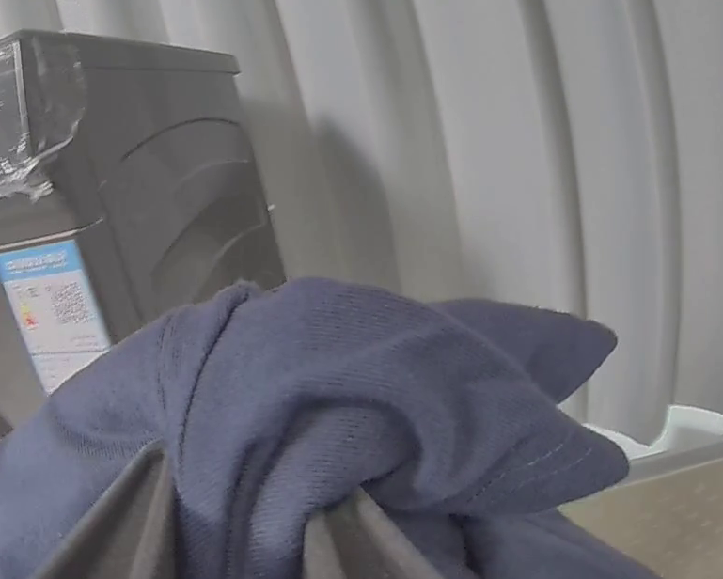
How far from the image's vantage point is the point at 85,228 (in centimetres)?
25.5

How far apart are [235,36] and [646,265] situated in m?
0.773

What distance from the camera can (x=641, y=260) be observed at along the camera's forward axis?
2.648ft

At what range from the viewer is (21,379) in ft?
0.979

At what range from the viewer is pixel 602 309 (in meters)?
0.886

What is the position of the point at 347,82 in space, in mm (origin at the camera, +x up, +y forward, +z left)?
(315, 714, 12)

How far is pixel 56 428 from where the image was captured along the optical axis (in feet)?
0.308

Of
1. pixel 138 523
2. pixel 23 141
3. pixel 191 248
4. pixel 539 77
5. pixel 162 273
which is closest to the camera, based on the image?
pixel 138 523

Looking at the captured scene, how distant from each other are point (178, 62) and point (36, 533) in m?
0.433

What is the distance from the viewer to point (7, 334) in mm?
283

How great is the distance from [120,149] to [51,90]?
0.241ft

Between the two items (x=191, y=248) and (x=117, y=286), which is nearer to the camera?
(x=117, y=286)

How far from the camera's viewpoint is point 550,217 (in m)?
0.774

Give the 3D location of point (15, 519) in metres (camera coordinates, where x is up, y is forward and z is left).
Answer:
(-0.059, 0.093, 0.076)

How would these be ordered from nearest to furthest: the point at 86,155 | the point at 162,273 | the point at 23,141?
the point at 23,141, the point at 86,155, the point at 162,273

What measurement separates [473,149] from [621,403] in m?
0.563

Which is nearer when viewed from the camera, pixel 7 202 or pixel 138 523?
pixel 138 523

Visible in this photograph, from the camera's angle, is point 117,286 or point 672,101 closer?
point 117,286

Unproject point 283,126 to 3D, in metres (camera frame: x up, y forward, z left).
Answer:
(0.264, 0.762, 0.121)

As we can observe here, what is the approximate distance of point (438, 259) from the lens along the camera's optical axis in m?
0.846

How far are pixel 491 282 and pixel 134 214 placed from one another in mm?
693

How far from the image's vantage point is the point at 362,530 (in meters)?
0.074

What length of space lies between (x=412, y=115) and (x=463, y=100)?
3.60 inches
